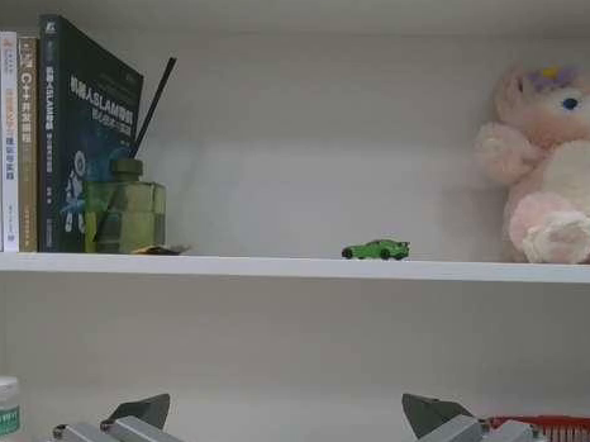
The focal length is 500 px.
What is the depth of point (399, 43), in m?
0.717
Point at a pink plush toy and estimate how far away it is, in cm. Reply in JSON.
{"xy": [565, 152], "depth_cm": 62.0}
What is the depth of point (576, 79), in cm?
64.3
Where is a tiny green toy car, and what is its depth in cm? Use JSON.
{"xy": [384, 250], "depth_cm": 58.8}
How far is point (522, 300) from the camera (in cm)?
74.4
